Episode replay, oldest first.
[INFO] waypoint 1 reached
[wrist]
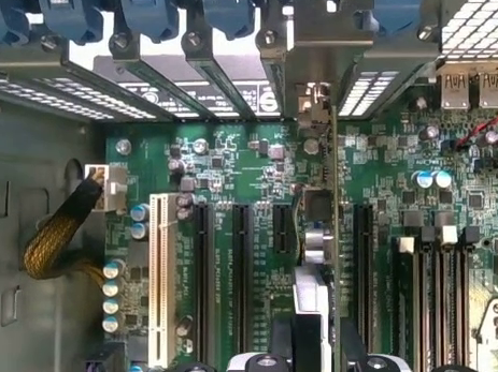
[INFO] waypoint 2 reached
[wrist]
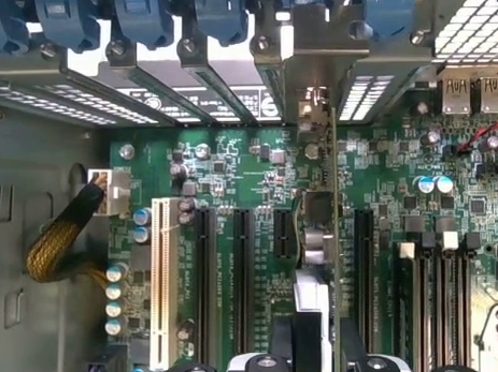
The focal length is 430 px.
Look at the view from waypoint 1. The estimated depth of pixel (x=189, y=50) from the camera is 11.5 cm.
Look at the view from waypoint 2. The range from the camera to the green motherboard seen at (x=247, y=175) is 22.4 cm.
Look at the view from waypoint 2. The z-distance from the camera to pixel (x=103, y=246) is 23.5 cm.
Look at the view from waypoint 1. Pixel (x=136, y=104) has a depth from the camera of 18.5 cm.
